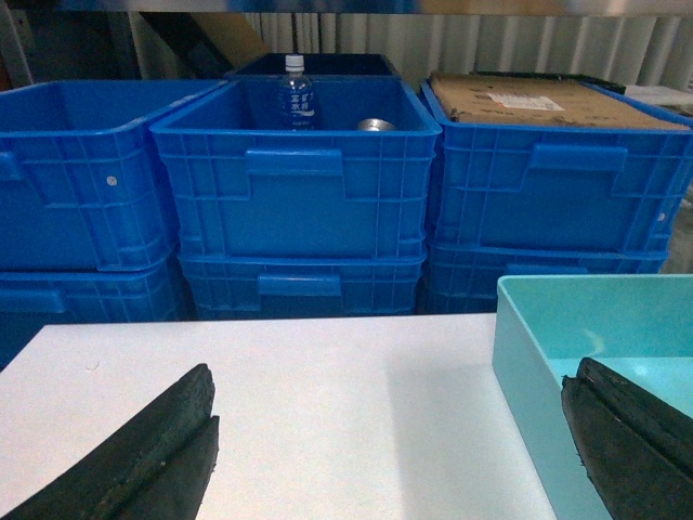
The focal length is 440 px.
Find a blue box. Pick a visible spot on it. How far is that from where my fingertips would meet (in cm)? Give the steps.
Where the fingertips would meet: pixel (394, 370), depth: about 10.0 cm
Blue box: pixel (336, 190), depth: about 49.2 cm
Ahead = object depth - fingertip depth = 49.2 - 10.0 = 39.2 cm
Right of the fingertips: about -3.2 cm
Down from the fingertips: about -11.4 cm
Distance = sqrt(ahead^2 + right^2 + down^2) = sqrt(39.2^2 + (-3.2)^2 + (-11.4)^2) = 40.9 cm
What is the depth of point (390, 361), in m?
0.461
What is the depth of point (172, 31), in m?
1.156
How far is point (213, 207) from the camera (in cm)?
50.5
